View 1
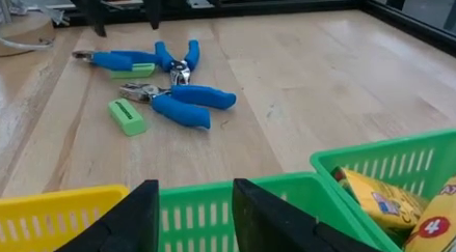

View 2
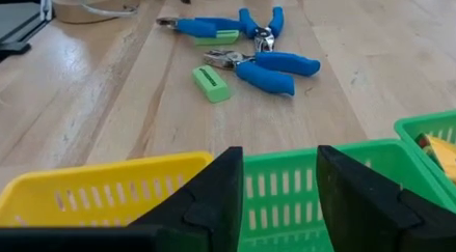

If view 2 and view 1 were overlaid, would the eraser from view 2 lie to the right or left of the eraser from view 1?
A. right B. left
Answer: A. right
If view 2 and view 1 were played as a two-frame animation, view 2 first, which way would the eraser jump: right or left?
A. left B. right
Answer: A. left
